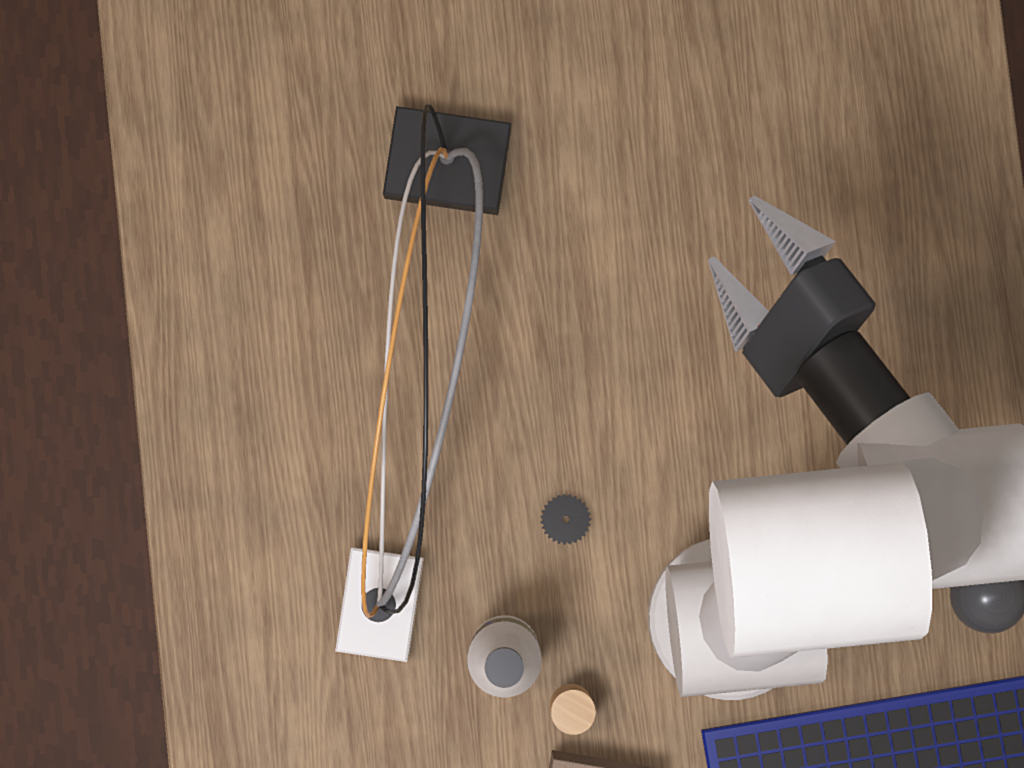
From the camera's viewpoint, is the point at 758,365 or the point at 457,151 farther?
the point at 457,151

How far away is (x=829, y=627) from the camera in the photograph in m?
1.167

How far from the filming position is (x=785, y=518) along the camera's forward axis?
1.162m

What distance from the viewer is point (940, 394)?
1.768 m

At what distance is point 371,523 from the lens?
175.9 centimetres

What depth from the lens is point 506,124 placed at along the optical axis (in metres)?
1.753

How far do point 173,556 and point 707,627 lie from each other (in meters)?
0.507

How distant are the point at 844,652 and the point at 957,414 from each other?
0.765 feet

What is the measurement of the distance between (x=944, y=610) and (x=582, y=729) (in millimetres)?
342

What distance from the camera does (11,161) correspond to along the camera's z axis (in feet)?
8.526

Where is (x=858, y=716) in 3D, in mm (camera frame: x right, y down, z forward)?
(301, 289, 1731)

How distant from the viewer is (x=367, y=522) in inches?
62.84

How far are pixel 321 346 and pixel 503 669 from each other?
38.9 centimetres

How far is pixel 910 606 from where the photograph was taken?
1.160 m

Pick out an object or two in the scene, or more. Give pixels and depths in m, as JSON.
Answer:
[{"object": "gear", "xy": [559, 526], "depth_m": 1.752}, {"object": "bottle", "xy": [504, 656], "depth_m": 1.522}]

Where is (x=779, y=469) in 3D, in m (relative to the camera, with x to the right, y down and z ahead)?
(0.236, 0.076, 1.763)

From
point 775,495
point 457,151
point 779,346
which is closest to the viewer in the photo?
point 775,495

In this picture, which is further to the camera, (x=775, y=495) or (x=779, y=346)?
(x=779, y=346)
